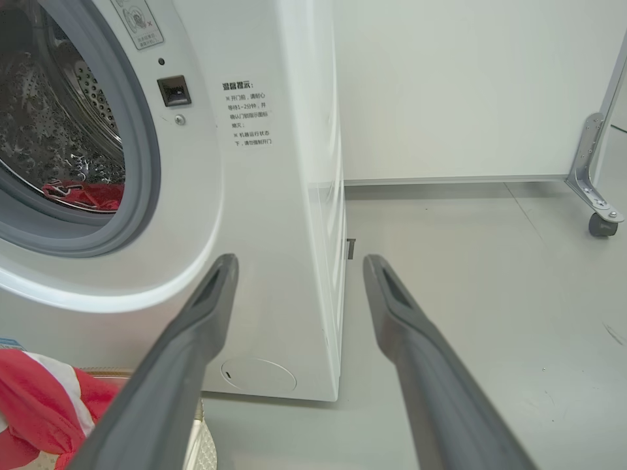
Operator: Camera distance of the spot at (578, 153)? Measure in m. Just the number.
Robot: 0.762
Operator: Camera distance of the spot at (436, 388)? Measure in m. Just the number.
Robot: 0.065
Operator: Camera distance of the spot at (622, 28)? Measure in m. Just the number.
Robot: 0.603
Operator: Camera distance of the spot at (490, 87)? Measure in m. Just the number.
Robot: 0.704
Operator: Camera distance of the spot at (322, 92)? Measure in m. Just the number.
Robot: 0.326
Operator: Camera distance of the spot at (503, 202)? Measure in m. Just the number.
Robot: 0.875
